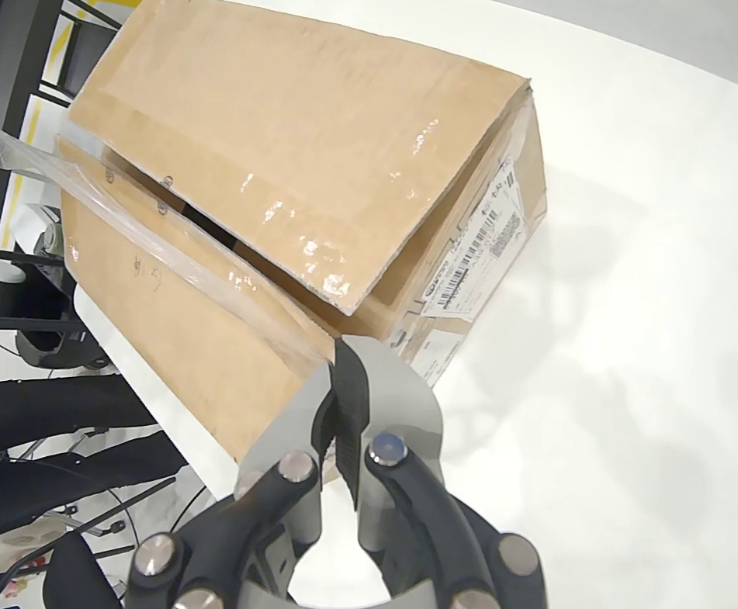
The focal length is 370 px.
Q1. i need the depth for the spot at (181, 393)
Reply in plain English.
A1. The spot at (181, 393) lies at roughly 24.5 centimeters from the camera.

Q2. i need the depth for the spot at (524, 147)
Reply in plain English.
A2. The spot at (524, 147) lies at roughly 19.5 centimeters from the camera.

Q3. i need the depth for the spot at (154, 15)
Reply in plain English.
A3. The spot at (154, 15) lies at roughly 28.3 centimeters from the camera.

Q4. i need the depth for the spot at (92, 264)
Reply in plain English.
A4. The spot at (92, 264) lies at roughly 29.1 centimeters from the camera.

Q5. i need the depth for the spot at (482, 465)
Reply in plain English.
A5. The spot at (482, 465) lies at roughly 30.1 centimeters from the camera.

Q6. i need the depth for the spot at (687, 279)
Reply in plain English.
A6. The spot at (687, 279) lies at roughly 24.9 centimeters from the camera.

